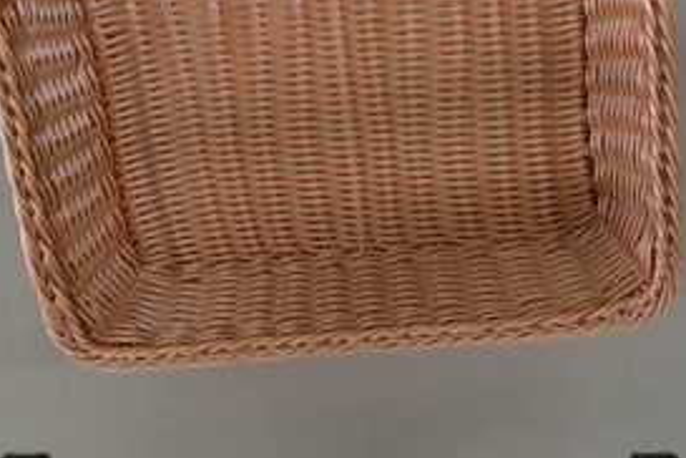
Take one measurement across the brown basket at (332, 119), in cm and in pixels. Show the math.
Physical span ~ 33.6 cm
Opposite edges: (5, 151), (671, 90)
Span in the image = sqrt((671 - 5)**2 + (151 - 90)**2) = 669 px
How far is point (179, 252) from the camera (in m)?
0.567
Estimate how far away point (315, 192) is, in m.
0.558
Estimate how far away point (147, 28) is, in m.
0.537
